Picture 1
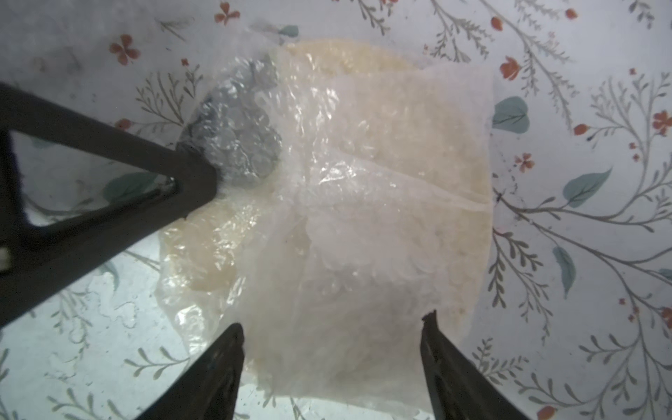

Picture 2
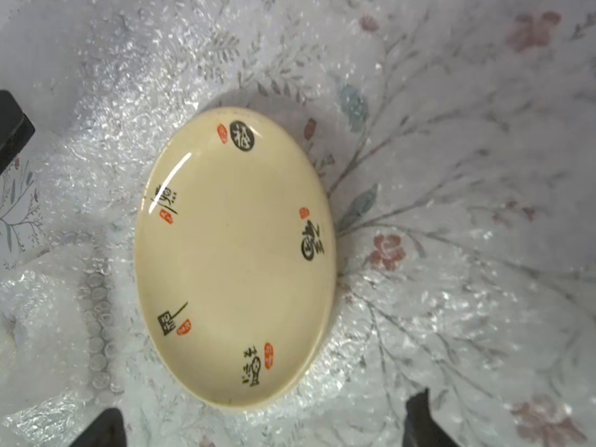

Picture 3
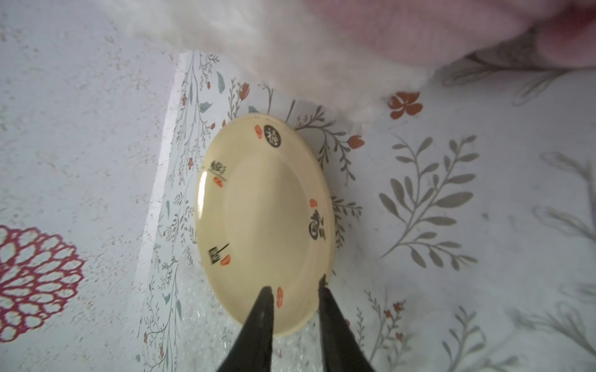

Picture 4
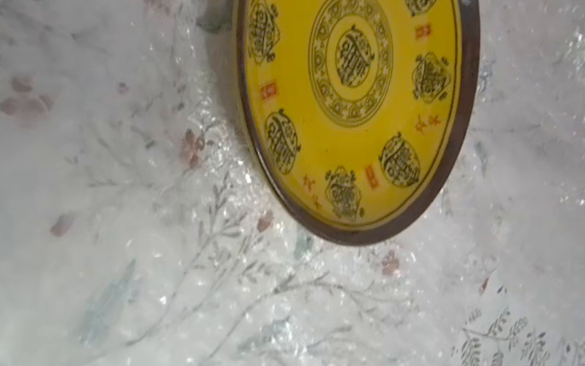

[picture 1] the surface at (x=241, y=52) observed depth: 124 millimeters.
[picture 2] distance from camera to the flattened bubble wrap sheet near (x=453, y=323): 150 millimeters.
